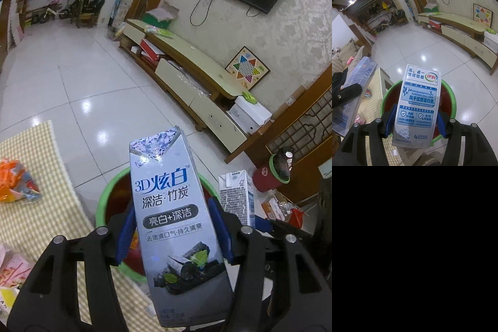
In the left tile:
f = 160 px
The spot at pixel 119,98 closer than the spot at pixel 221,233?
No.
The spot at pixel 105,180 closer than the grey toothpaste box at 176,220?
No.
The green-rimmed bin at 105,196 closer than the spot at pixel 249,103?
Yes.
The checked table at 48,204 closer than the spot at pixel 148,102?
Yes.
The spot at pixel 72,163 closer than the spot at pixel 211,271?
No.
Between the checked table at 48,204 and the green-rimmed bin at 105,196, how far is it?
Approx. 11.7 centimeters.
